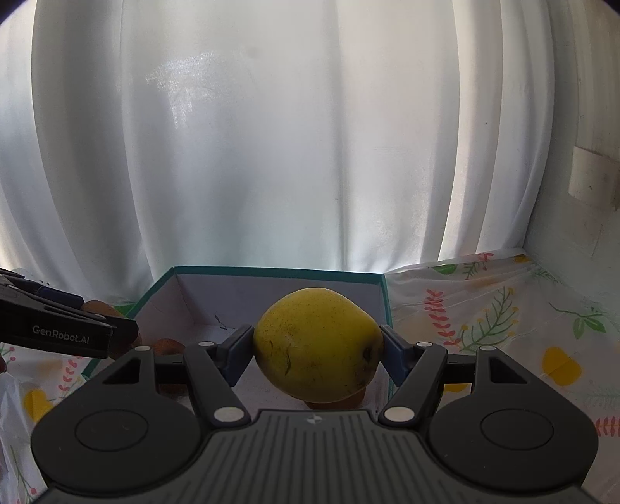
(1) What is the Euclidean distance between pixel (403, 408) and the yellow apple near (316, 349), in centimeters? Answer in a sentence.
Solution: The distance from pixel (403, 408) to the yellow apple near (316, 349) is 5.1 centimeters.
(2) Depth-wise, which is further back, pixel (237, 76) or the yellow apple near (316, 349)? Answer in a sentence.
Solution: Of pixel (237, 76) and the yellow apple near (316, 349), the one farther from the camera is pixel (237, 76).
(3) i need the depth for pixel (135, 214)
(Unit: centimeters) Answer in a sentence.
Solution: Pixel (135, 214) appears at a camera distance of 37.3 centimeters.
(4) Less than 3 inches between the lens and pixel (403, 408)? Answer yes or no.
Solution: Yes.
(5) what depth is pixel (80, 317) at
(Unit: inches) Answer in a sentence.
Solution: The range from the camera to pixel (80, 317) is 4.6 inches.
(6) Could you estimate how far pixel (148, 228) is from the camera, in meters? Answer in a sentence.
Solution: The z-distance from the camera to pixel (148, 228) is 0.372 meters.
